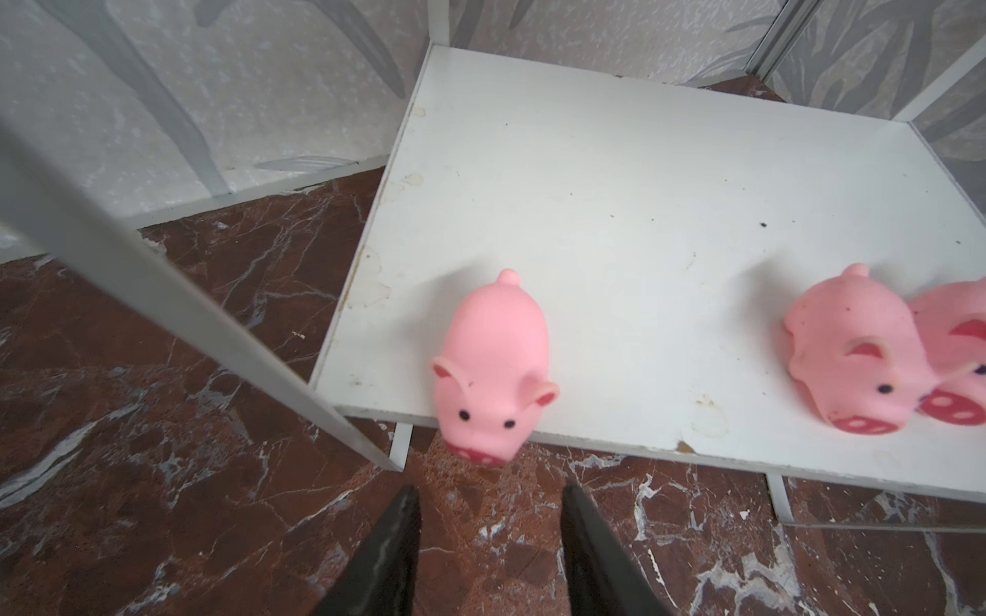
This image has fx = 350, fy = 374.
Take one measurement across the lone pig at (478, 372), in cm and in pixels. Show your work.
True size ≈ 3.2 cm
Edges: (435, 381), (549, 358)
Size in pixels = √((549 - 435)² + (381 - 358)²) = 116 px
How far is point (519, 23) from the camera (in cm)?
37.6
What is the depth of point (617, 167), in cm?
16.6
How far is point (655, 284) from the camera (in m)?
0.14
